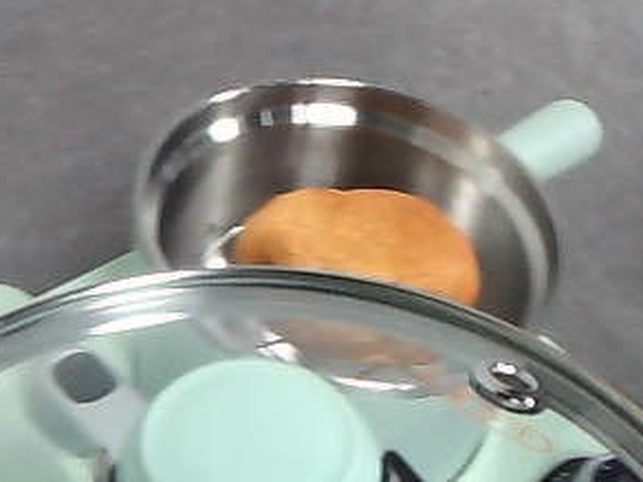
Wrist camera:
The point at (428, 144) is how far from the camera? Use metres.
0.407 metres
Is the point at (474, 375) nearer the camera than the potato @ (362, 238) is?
Yes
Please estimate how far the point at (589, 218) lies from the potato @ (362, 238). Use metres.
0.277 metres
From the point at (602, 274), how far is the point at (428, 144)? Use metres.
0.212 metres
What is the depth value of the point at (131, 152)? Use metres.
0.581 metres
